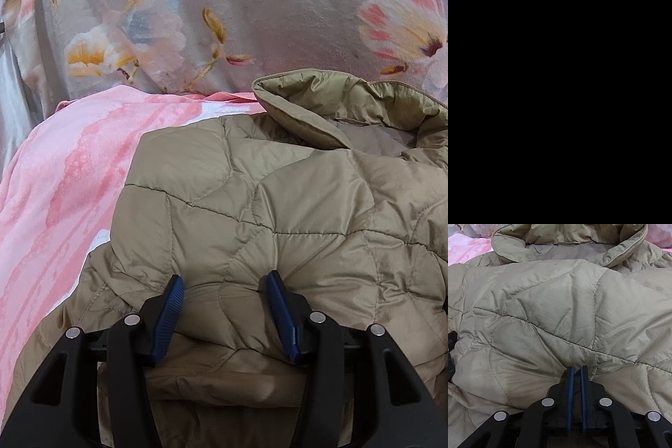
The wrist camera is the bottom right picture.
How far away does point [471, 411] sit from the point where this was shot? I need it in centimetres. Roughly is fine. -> 10 centimetres
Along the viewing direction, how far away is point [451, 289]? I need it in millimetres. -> 204 millimetres
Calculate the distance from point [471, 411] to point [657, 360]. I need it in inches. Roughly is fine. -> 6 inches
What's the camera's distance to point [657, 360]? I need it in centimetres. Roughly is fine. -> 9 centimetres
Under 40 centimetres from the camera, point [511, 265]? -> yes
